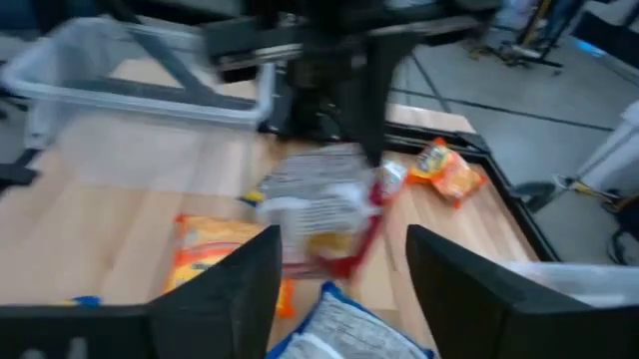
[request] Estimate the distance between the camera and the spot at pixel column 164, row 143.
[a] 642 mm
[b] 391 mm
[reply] [b] 391 mm
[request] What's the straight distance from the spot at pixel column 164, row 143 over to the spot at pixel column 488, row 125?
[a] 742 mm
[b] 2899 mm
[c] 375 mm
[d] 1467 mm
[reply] [b] 2899 mm
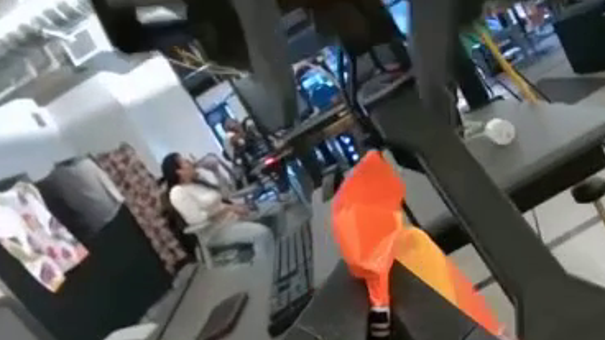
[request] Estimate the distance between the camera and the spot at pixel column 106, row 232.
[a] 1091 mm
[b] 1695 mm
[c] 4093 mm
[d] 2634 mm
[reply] [c] 4093 mm
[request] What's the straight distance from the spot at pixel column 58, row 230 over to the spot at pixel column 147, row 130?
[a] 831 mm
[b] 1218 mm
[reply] [b] 1218 mm
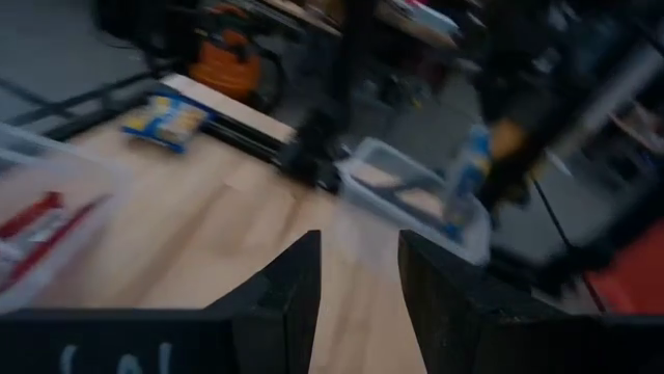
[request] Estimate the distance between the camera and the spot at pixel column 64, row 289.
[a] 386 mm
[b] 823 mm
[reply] [a] 386 mm
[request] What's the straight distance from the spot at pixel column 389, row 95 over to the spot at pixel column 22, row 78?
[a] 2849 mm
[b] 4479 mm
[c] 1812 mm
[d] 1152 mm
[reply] [a] 2849 mm
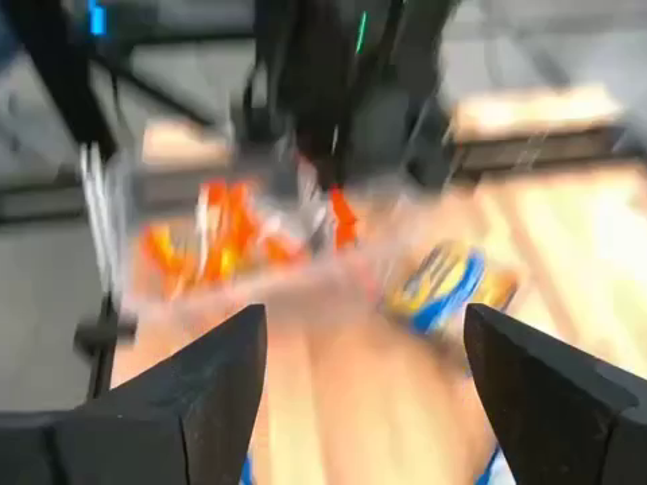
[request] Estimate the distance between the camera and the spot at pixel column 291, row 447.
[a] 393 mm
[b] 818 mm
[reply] [a] 393 mm
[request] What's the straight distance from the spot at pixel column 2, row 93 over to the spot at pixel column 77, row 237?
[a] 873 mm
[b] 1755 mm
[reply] [b] 1755 mm
